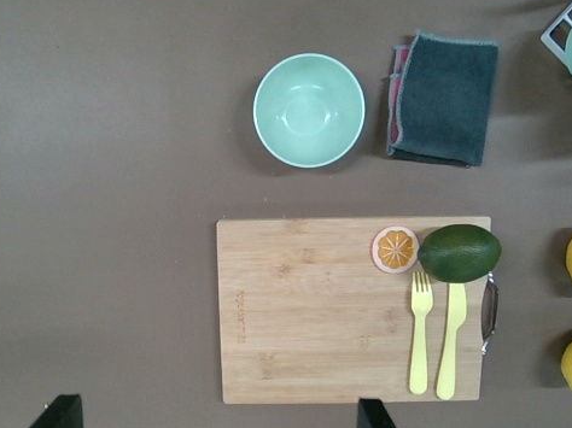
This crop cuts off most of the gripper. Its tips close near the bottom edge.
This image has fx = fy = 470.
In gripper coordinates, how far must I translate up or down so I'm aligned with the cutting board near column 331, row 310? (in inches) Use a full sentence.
The TCP, moving up or down in gripper coordinates to center on the cutting board near column 331, row 310, needs to go 3.0 in down.

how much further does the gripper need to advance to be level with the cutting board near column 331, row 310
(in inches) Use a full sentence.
For the fingertips to be even with the cutting board near column 331, row 310, the arm must advance 16.0 in.

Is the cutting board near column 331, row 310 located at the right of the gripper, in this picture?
yes

